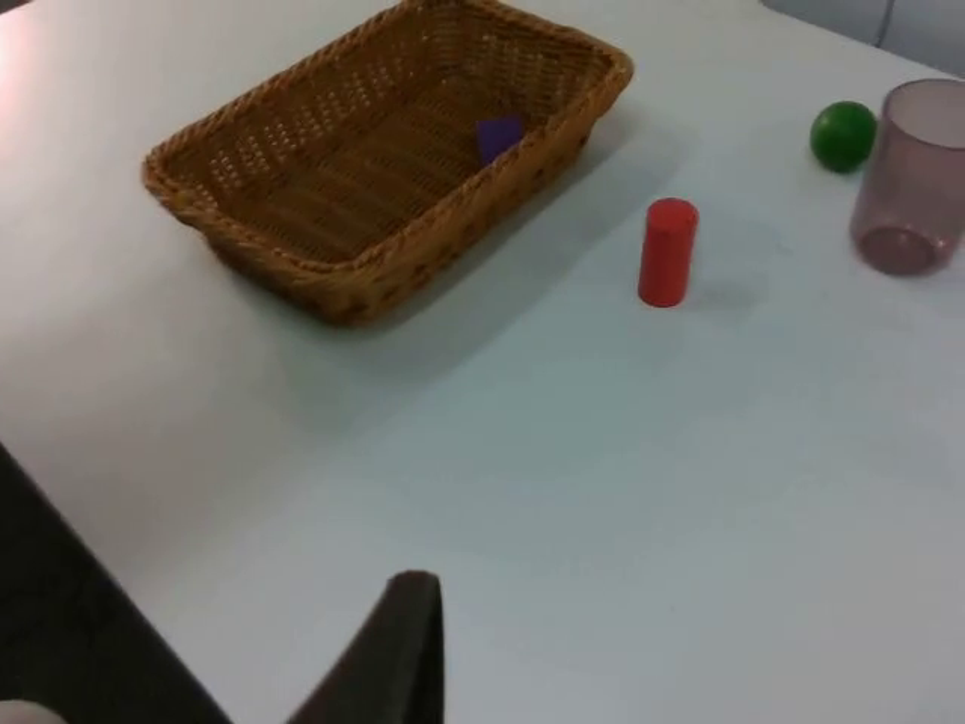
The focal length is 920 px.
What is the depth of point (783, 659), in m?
0.405
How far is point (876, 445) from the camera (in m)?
0.478
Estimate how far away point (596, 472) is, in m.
0.476
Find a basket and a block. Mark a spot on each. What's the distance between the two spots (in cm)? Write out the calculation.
Basket: at (303, 172), depth: about 64.8 cm
Block: at (498, 136), depth: about 62.0 cm
Difference across the image: about 13.7 cm
Depth difference = 64.8 - 62.0 = 2.8 cm
Total distance = sqrt(difference across the image^2 + depth difference^2) = sqrt(13.7^2 + 2.8^2) = 14.0 cm
